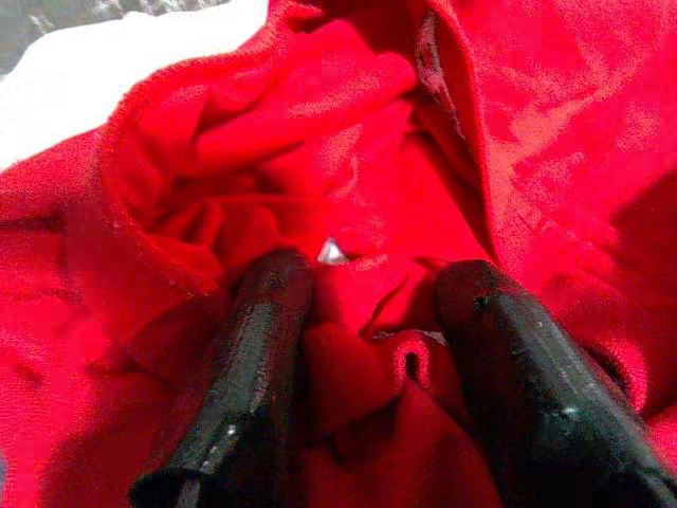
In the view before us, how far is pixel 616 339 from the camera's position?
0.280ft

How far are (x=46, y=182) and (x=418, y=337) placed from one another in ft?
0.27

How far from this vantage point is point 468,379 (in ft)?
0.26

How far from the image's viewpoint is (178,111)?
8.5cm

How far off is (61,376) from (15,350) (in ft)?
0.04

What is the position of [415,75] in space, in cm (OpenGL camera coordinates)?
(2.1, 4.7, -11.3)

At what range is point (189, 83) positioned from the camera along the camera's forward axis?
0.273 ft

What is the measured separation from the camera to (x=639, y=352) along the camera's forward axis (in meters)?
0.08

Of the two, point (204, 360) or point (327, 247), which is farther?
point (327, 247)

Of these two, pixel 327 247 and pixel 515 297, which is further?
pixel 327 247

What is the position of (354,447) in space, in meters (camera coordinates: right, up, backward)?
(0.003, -0.036, -0.077)

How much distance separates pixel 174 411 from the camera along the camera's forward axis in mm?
58

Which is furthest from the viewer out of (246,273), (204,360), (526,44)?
(526,44)

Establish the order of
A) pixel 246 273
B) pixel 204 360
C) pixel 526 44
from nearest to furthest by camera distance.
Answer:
1. pixel 204 360
2. pixel 246 273
3. pixel 526 44

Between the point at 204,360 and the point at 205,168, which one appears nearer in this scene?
the point at 204,360

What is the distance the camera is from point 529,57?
11.3cm

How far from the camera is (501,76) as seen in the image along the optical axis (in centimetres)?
11.2

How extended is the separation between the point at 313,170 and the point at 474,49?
0.183 ft

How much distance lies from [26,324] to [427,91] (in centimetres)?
10.9

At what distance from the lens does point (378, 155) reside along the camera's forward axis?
11.4 centimetres

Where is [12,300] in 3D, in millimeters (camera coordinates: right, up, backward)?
(-69, -10, -89)

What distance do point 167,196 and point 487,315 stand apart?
0.240ft
